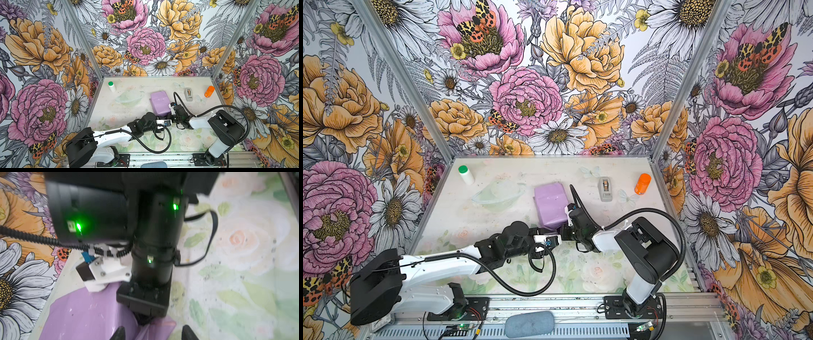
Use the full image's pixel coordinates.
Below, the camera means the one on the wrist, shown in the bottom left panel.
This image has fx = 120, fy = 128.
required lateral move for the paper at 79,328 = left
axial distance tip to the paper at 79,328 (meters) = 0.079
